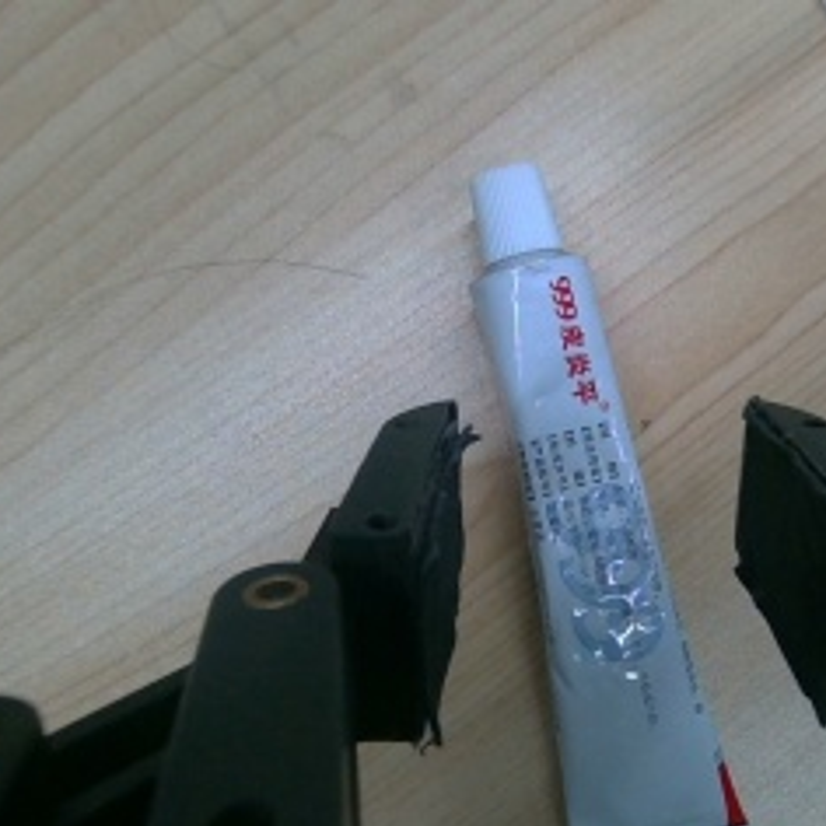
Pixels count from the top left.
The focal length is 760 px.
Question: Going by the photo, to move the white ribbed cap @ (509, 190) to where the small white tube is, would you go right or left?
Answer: right

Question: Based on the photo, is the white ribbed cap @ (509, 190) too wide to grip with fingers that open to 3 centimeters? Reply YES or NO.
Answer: NO

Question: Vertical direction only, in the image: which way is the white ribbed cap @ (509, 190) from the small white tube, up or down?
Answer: up

